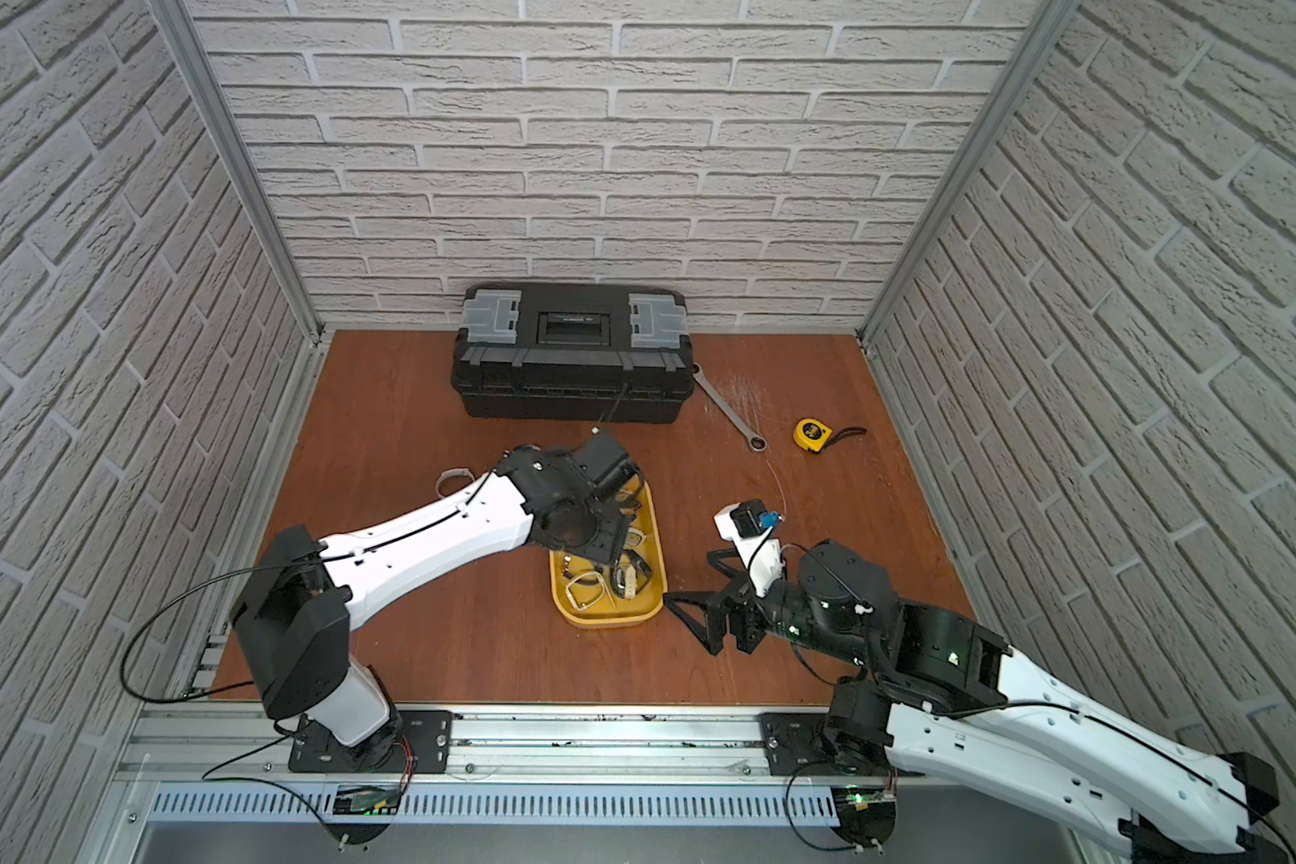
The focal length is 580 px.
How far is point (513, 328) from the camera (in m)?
0.987
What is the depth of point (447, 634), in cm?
85.0
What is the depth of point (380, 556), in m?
0.463
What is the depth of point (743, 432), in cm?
107.0
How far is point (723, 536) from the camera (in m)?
0.620
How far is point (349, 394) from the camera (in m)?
1.125
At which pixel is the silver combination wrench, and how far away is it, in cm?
(757, 443), 105.4 cm
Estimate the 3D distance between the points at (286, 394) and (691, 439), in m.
0.805
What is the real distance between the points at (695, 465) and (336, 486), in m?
0.625
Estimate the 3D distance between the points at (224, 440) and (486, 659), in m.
0.552
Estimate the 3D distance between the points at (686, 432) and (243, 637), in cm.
78.3
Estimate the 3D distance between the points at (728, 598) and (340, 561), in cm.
38.0
